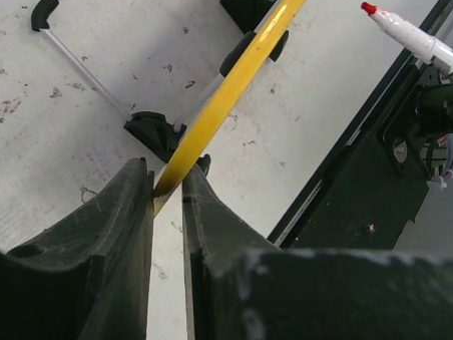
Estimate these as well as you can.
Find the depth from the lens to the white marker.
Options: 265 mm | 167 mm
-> 167 mm
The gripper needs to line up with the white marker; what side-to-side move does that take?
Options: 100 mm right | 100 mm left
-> 100 mm right
